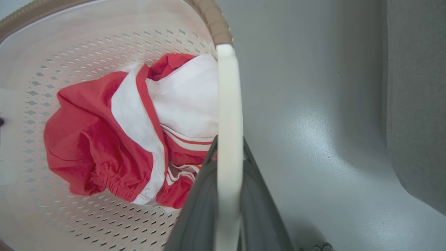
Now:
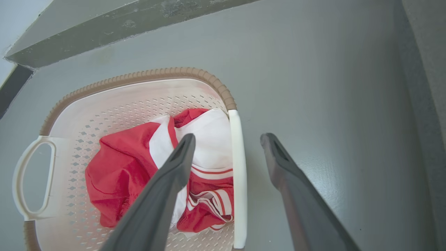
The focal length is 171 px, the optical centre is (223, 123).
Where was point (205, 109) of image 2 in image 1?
[191, 56]
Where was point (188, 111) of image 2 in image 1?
[167, 56]
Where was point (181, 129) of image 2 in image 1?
[159, 83]
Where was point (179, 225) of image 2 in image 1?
[158, 198]
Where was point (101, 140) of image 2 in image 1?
[60, 93]
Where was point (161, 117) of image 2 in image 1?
[134, 65]
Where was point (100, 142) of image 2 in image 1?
[58, 95]
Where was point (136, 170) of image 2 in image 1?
[99, 133]
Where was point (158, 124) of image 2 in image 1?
[125, 73]
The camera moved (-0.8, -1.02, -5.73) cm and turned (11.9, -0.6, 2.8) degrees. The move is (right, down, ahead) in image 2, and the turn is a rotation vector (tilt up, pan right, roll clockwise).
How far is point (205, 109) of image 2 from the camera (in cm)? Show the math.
Match in image 1: (191, 56)
Lens distortion: small
Corrected for the turn = (191, 56) rotated by (-11.9, 0.6, -2.8) degrees = (192, 96)
Disparity in x = 192 − 205 = -13 px
Pixels from centre = 192 − 223 = -31 px
Depth = (focal length × move right − pixels from centre × move ahead) / disparity = (171 × (-0.8) − (-31) × (-5.73)) / (-13) = (-136.8 − 177.63) / (-13) = -314.43 / (-13) = 24.2 cm
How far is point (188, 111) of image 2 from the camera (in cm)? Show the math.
Match in image 1: (167, 56)
Lens distortion: small
Corrected for the turn = (167, 56) rotated by (-11.9, 0.6, -2.8) degrees = (170, 97)
Disparity in x = 170 − 188 = -18 px
Pixels from centre = 170 − 223 = -53 px
Depth = (focal length × move right − pixels from centre × move ahead) / disparity = (171 × (-0.8) − (-53) × (-5.73)) / (-18) = (-136.8 − 303.69) / (-18) = -440.49 / (-18) = 24.5 cm
